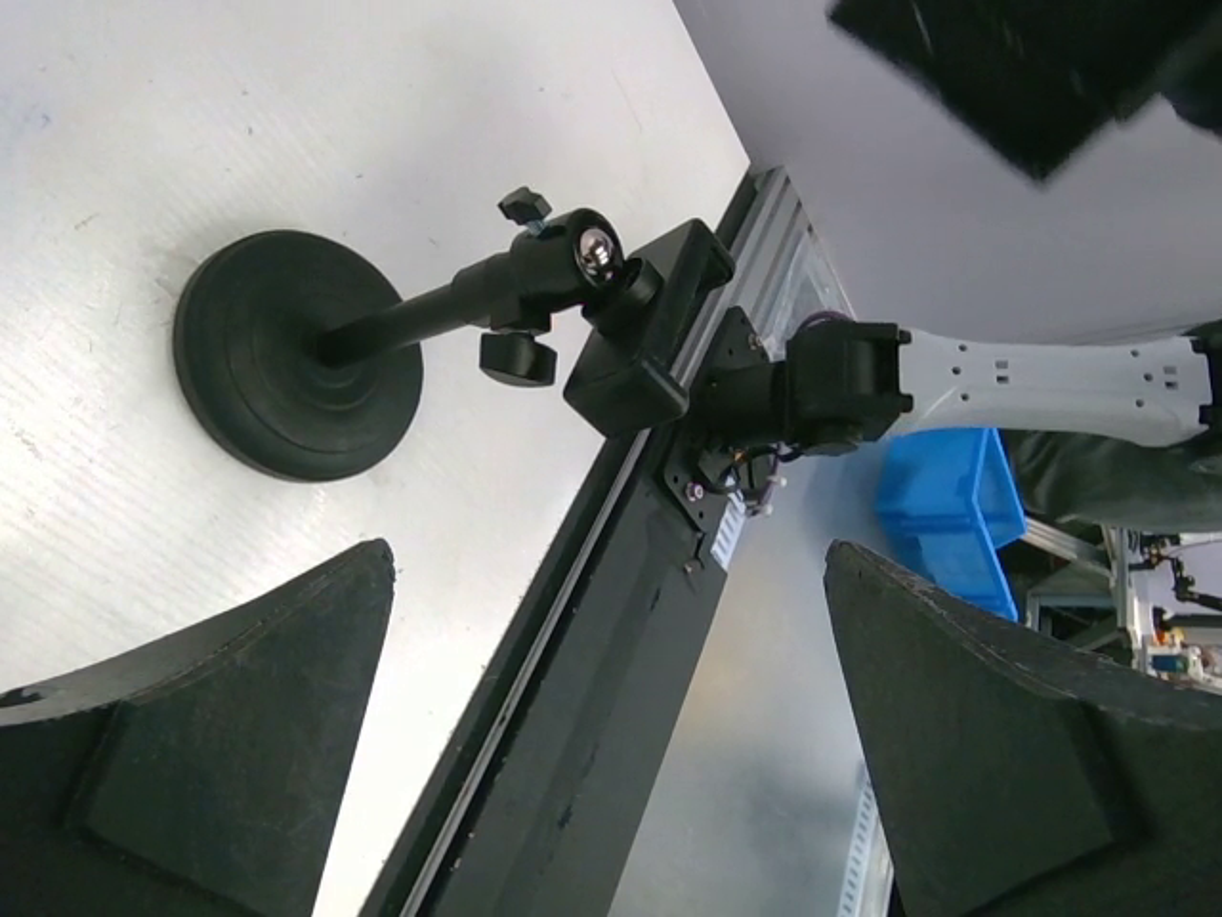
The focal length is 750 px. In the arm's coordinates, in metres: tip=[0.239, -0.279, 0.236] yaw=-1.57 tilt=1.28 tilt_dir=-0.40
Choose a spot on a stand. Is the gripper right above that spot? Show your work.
Stand: at (308, 352)
Spot straight below the gripper: (152, 586)
Error right in the picture ~ 0.042 m
Error up in the picture ~ 0.099 m
Picture right, in the arm's axes = (cos(yaw), sin(yaw)) = (cos(-1.57), sin(-1.57)) = (0.001, -1.000)
Picture up, in the arm's axes = (-sin(yaw), cos(yaw)) = (1.000, 0.001)
Move = error right * picture right + error up * picture up = 0.042 * (0.001, -1.000) + 0.099 * (1.000, 0.001) = (0.099, -0.042) m
New position = tip + move = (0.239, -0.279) + (0.099, -0.042) = (0.338, -0.321) m
Distance to move = sqrt(0.099**2 + (-0.042)**2) = 0.108 m
Lined up (within 0.02 m)? 0.108 >= 0.02, so no
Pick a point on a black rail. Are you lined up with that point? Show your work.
Black rail: at (575, 726)
Spot straight below the gripper: (152, 586)
Error right in the picture ~ 0.236 m
Error up in the picture ~ -0.074 m
Picture right, in the arm's axes = (cos(yaw), sin(yaw)) = (cos(-1.57), sin(-1.57)) = (0.001, -1.000)
Picture up, in the arm's axes = (-sin(yaw), cos(yaw)) = (1.000, 0.001)
Move = error right * picture right + error up * picture up = 0.236 * (0.001, -1.000) + (-0.074) * (1.000, 0.001) = (-0.074, -0.236) m
New position = tip + move = (0.239, -0.279) + (-0.074, -0.236) = (0.165, -0.515) m
Distance to move = sqrt((-0.074)**2 + (-0.236)**2) = 0.247 m
Lined up (within 0.02 m)? 0.247 >= 0.02, so no
